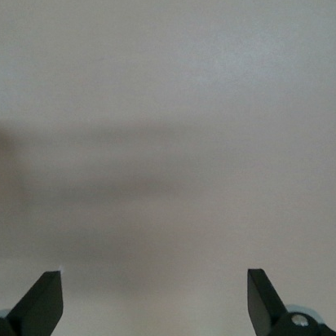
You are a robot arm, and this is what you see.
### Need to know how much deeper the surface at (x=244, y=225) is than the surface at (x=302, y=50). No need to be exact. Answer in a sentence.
The distance from the camera to the surface at (x=244, y=225) exceeds that to the surface at (x=302, y=50) by 8cm.

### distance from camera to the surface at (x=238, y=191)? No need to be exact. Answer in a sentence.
The camera is separated from the surface at (x=238, y=191) by 58cm.

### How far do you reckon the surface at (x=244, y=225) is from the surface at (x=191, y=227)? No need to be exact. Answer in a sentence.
The distance of the surface at (x=244, y=225) from the surface at (x=191, y=227) is about 10cm.

